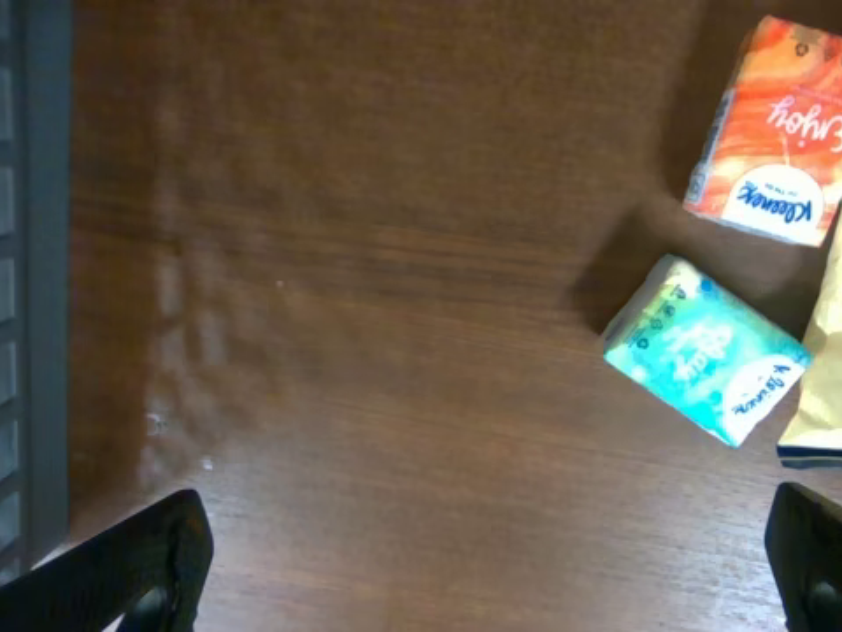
Question: If the orange-edged snack packet seen at x=800, y=99 must end up exactly halfway across the photo, which way does it travel, left or right?
Answer: left

Question: If this photo were cropped to just its right half, would most of the teal packet seen at x=692, y=343 survive the crop?
Answer: yes

